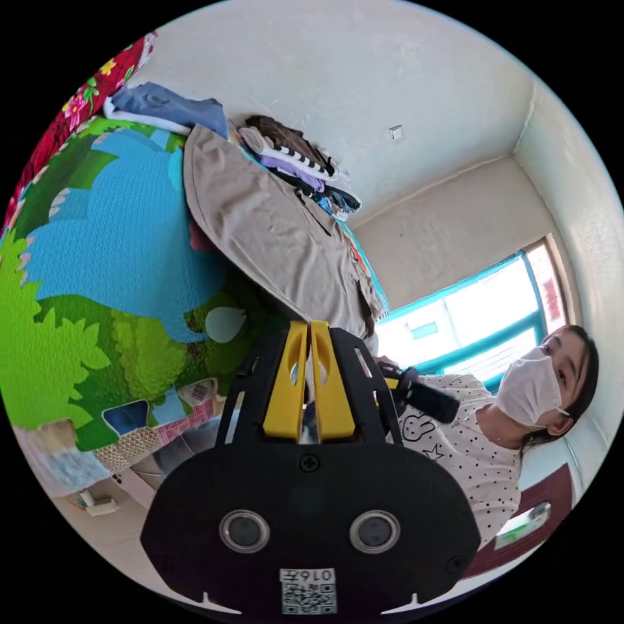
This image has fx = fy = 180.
Q: Of the surface at x=173, y=307 and the surface at x=232, y=165, which has the smaller depth?
A: The surface at x=173, y=307.
Q: Of the surface at x=280, y=162 and the surface at x=229, y=226, which has the smaller depth?
A: The surface at x=229, y=226.
Q: Of the surface at x=259, y=234 and the surface at x=447, y=277, which has the smaller depth?
A: The surface at x=259, y=234.
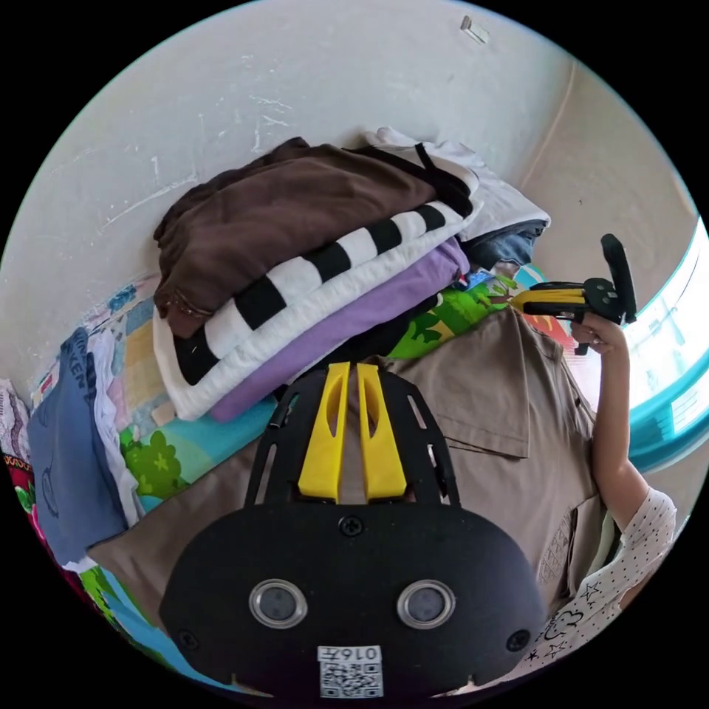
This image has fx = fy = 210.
Q: Of the surface at x=540, y=368 and the surface at x=207, y=383, which has the smaller depth?
A: The surface at x=207, y=383.
Q: Of the surface at x=191, y=443 and the surface at x=198, y=369, which has the smaller depth?
A: The surface at x=198, y=369.
Q: Of the surface at x=380, y=219 and the surface at x=510, y=389, which has the smaller depth?
A: The surface at x=380, y=219.
